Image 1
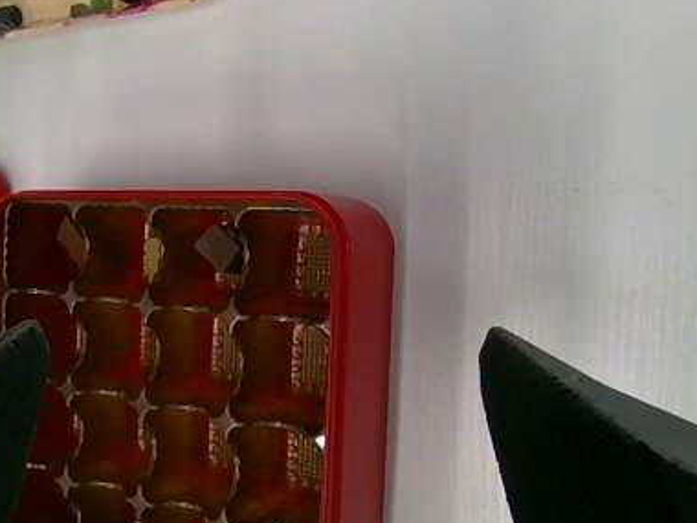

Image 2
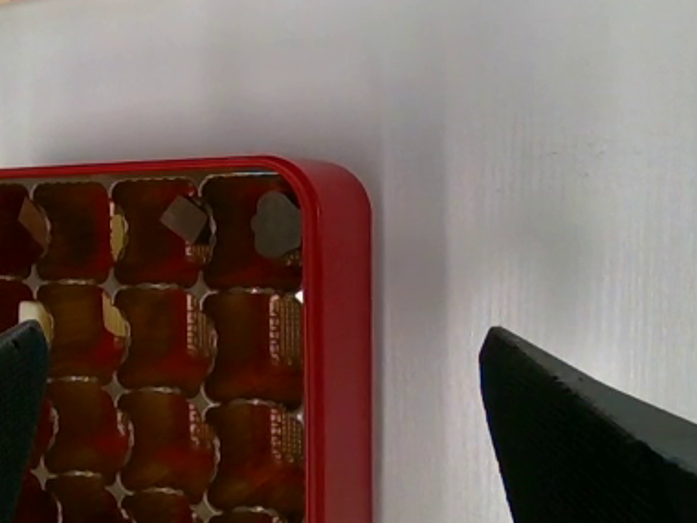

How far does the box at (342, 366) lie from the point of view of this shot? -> 26.4 cm.
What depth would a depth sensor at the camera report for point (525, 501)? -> 12.7 cm.
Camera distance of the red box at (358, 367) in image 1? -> 27.2 cm.
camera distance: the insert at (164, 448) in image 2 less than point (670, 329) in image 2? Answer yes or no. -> No.
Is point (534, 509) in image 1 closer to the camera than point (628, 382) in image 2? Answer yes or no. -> Yes.
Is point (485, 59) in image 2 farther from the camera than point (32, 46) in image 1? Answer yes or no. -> No.
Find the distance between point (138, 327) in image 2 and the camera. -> 29.2 cm.
